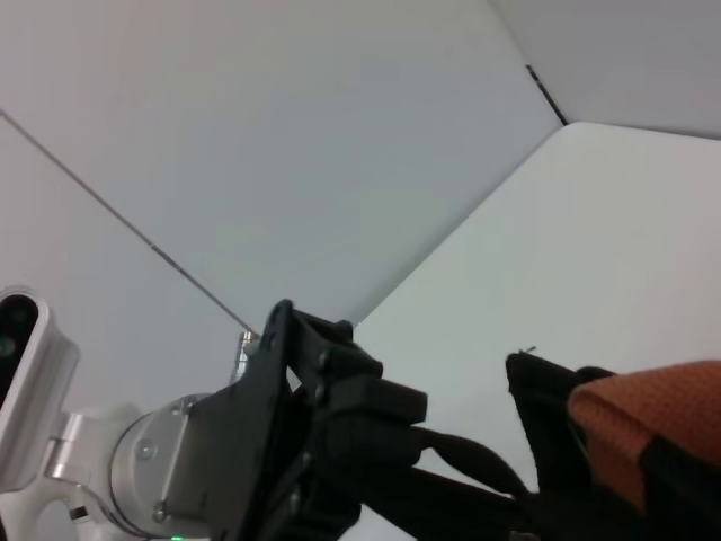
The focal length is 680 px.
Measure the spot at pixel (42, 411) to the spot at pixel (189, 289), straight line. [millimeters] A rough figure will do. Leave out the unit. 502
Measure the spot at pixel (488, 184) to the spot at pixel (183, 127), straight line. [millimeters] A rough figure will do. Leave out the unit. 341
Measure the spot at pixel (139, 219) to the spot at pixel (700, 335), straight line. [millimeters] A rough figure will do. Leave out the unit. 496
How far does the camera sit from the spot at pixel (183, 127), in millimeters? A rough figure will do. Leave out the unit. 650
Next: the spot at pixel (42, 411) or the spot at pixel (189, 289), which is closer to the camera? spot at pixel (42, 411)
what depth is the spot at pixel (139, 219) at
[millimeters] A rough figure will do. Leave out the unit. 664
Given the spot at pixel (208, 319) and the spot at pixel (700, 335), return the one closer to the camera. spot at pixel (700, 335)
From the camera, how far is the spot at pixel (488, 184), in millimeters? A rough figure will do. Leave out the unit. 780
